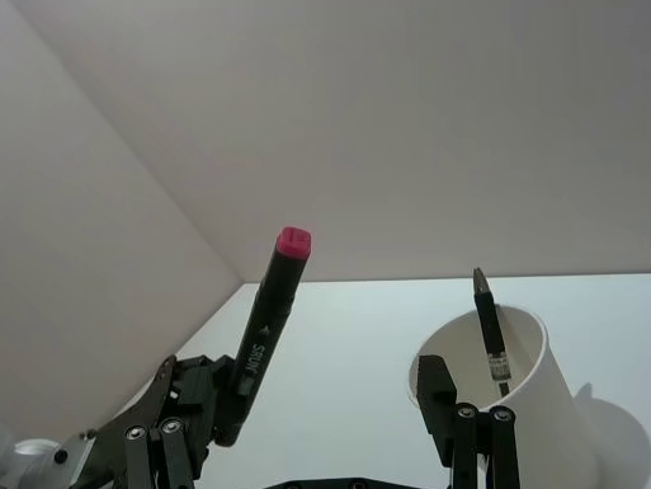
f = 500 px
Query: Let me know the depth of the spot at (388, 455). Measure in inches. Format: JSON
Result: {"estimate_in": 18}
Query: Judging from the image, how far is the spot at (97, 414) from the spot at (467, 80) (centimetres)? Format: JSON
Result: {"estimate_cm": 78}
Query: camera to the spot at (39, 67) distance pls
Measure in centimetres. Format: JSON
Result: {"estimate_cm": 79}
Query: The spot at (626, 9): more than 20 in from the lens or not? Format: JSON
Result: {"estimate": false}
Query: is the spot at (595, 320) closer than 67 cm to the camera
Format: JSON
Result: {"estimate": true}
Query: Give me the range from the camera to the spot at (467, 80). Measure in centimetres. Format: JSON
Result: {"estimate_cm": 40}
